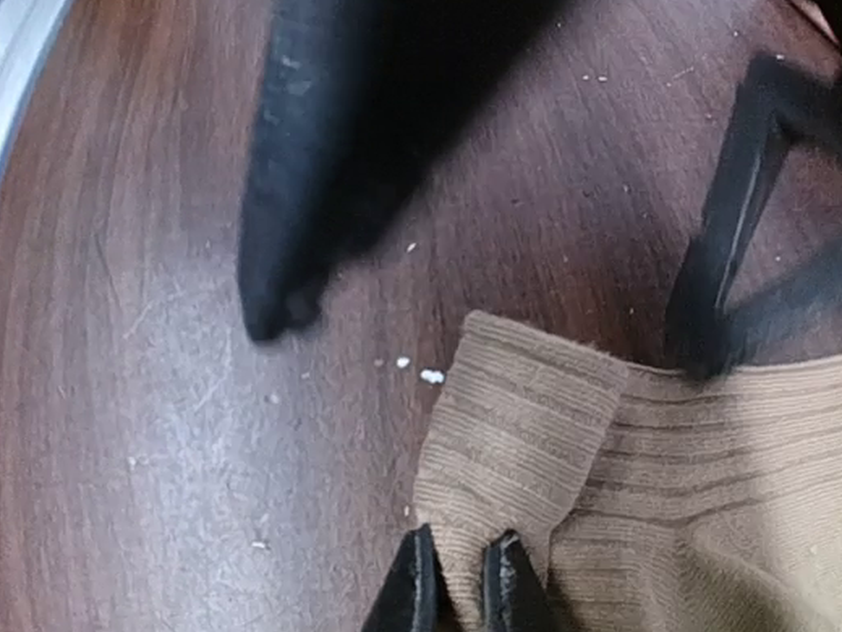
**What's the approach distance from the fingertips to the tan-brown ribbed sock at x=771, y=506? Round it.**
1cm

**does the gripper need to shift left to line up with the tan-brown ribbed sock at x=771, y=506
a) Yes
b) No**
b

